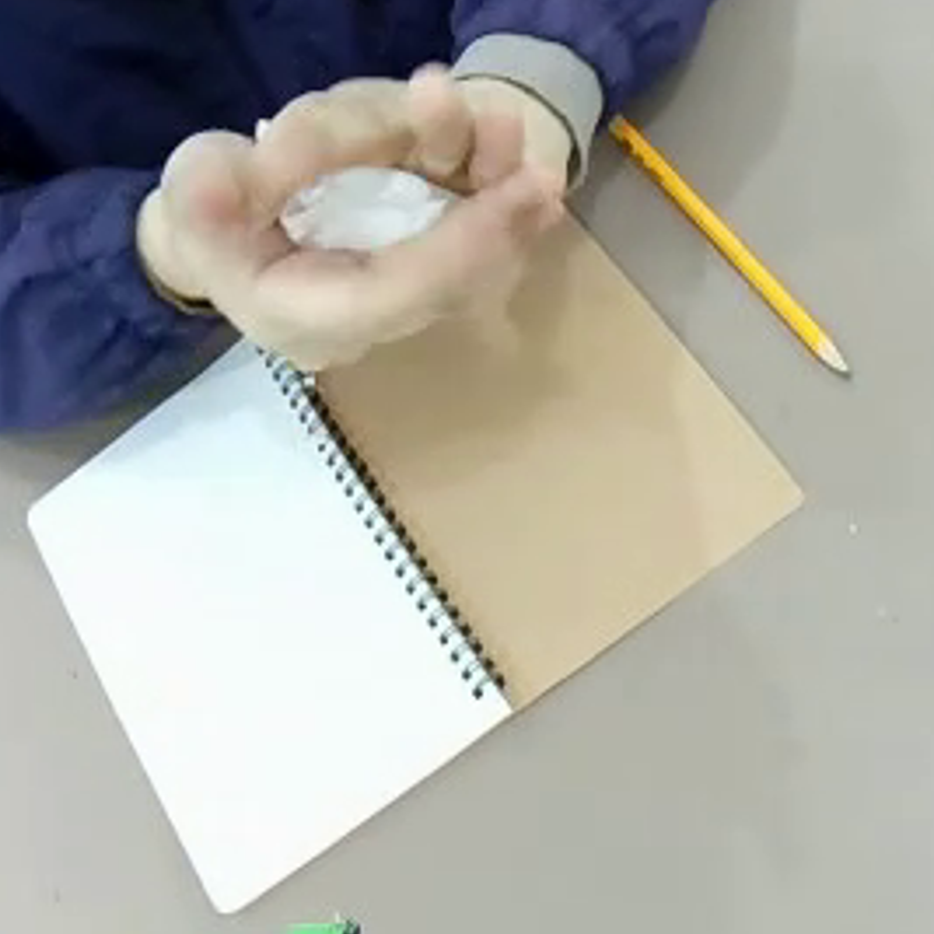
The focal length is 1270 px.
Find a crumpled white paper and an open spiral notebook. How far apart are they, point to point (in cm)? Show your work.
Crumpled white paper: pixel (369, 211), depth ~ 37.6 cm
Open spiral notebook: pixel (313, 613), depth ~ 49.9 cm
Offset across the image ~ 13.8 cm
Depth offset = 49.9 - 37.6 = 12.3 cm
Total distance = sqrt(offset across the image**2 + depth offset**2) = sqrt(13.8**2 + 12.3**2) = 18.5 cm
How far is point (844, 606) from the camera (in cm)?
45.6
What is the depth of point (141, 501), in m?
0.534
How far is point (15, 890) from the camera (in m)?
0.498
